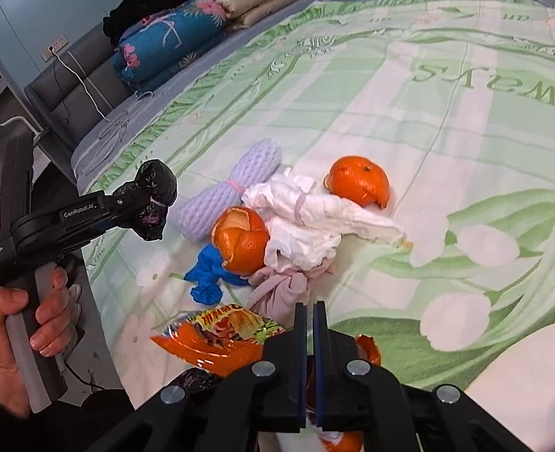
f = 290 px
| the surface at [76, 256] range from camera (centimetres) | 152 |
| the surface at [350, 361] z-depth (centimetres) | 9 |
| distance from the surface at [350, 361] to the surface at [74, 154] (centimetres) | 191 |
| the surface at [419, 288] camera depth (centimetres) | 19 |
| the surface at [127, 385] z distance from camera (centimetres) | 25 |
| depth at the surface at [382, 238] (centimetres) | 23 |
| depth at the surface at [74, 154] (centimetres) | 143 |
